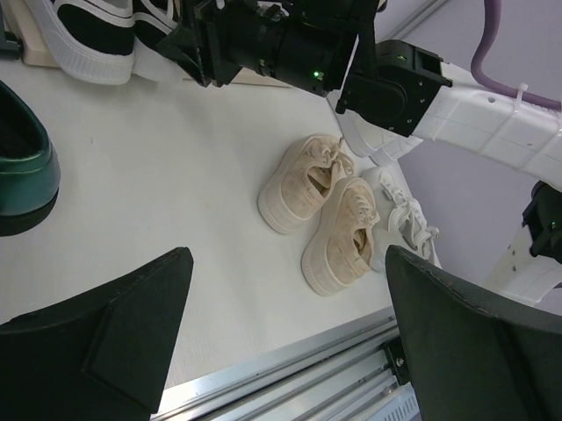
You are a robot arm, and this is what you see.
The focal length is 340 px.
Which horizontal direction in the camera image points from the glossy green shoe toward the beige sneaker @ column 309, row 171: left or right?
right
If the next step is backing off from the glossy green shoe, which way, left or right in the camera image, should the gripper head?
right
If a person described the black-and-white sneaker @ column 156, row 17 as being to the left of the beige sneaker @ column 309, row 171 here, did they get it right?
yes
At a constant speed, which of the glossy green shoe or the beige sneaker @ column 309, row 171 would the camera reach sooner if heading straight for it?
the glossy green shoe
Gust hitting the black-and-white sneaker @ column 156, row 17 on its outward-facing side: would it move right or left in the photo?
right
